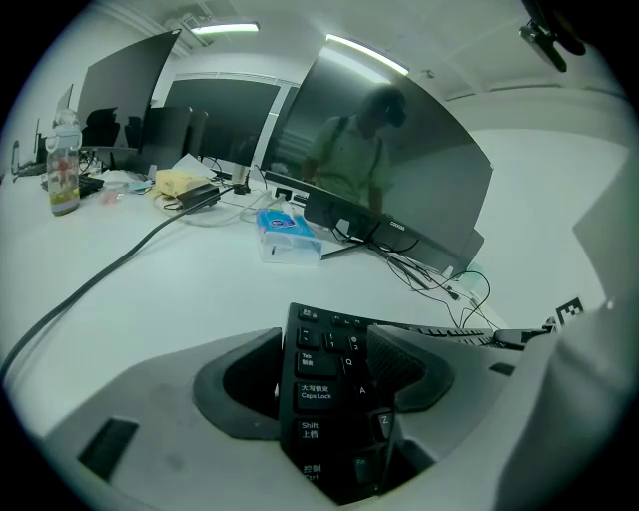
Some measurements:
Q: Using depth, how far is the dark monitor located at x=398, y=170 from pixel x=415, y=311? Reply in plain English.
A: The 3D distance between the dark monitor located at x=398, y=170 and pixel x=415, y=311 comes to 291 mm.
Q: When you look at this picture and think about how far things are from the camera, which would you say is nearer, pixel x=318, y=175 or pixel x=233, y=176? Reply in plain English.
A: Comparing pixel x=318, y=175 and pixel x=233, y=176, the smaller distance from the camera belongs to pixel x=318, y=175.
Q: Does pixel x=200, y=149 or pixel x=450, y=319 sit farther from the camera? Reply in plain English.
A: Checking pixel x=200, y=149 against pixel x=450, y=319, the farther from the camera turns out to be pixel x=200, y=149.
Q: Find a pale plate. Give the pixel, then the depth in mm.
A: I can't spot any pale plate.
